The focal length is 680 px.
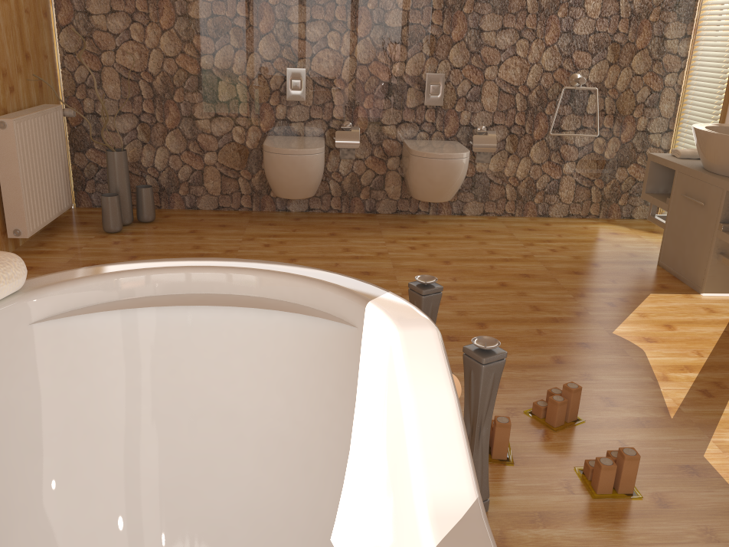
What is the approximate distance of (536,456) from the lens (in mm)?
2008

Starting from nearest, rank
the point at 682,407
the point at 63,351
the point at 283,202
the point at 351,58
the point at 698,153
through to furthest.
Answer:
the point at 63,351
the point at 682,407
the point at 698,153
the point at 351,58
the point at 283,202

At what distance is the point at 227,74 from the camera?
4233 millimetres

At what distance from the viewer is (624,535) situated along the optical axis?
1.70 meters

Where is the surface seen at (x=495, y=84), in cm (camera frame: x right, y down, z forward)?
(84, -121, 436)

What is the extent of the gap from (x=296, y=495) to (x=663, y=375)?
169 cm

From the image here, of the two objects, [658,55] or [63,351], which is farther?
[658,55]

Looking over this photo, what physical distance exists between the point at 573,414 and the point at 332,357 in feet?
3.79

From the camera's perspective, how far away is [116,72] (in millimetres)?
4187

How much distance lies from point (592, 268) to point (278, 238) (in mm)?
1780

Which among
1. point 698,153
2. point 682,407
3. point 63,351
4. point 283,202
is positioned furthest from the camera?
point 283,202

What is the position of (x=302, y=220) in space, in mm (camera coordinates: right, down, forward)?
(-404, -344, 4394)

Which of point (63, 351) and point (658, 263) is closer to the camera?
point (63, 351)

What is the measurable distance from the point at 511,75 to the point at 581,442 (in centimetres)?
289

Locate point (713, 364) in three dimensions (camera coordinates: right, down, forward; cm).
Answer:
(136, 35, 264)

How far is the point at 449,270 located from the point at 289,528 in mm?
2315

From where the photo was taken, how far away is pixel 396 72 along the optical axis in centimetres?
430

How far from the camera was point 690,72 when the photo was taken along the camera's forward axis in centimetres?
442

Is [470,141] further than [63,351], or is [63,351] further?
[470,141]

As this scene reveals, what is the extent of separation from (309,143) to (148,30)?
1195mm

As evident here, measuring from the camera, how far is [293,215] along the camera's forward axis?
4494 millimetres

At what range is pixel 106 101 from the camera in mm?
4242

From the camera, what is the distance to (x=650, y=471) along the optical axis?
1.96m
